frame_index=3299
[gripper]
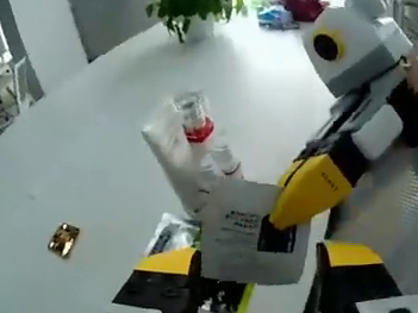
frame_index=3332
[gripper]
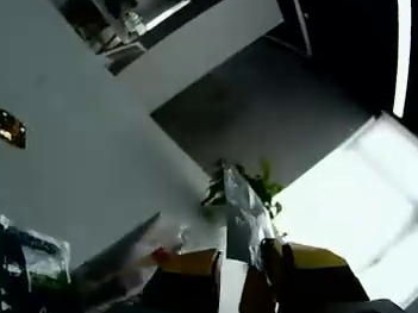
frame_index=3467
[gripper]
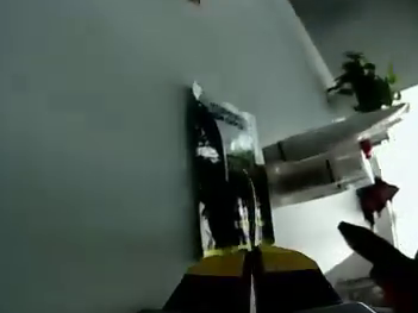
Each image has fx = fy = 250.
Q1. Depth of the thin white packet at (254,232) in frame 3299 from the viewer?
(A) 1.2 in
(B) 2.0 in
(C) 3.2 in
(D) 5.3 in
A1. D

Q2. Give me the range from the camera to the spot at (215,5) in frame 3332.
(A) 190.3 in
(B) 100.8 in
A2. B

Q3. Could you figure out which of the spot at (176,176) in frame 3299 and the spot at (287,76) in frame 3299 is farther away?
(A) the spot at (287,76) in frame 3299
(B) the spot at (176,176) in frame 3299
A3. A

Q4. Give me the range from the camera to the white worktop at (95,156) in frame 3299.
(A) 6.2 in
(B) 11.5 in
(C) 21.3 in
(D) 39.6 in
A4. C

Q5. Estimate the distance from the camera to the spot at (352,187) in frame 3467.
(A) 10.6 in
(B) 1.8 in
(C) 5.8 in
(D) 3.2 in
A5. A

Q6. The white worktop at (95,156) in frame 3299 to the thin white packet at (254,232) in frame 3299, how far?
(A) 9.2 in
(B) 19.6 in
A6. B

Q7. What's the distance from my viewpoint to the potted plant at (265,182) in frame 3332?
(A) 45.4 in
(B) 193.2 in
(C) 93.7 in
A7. A

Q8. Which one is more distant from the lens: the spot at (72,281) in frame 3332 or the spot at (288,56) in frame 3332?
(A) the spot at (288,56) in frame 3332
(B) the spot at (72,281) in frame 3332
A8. A

